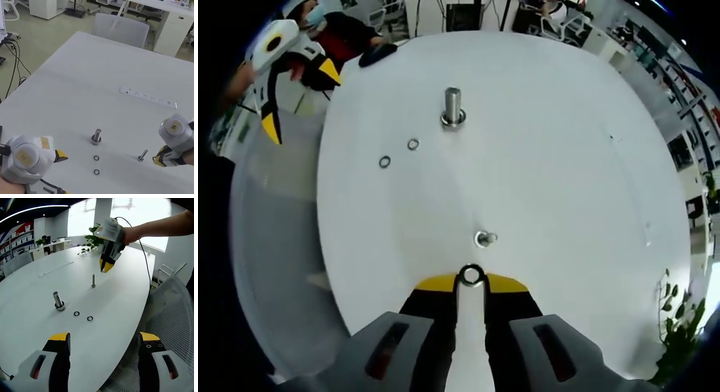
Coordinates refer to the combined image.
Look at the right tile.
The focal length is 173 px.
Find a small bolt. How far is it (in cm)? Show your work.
Location: (483, 238)
Opposite edges: (473, 239), (496, 239)
Apparent size = 496 - 473 = 23 px
Physical size ~ 2.8 cm
Distance from the camera = focal length * physical size / apparent size = 173 * 2.8 / 23 = 21.1 cm
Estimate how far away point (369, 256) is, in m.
0.190
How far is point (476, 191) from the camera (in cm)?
21.9
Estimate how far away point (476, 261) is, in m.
0.197
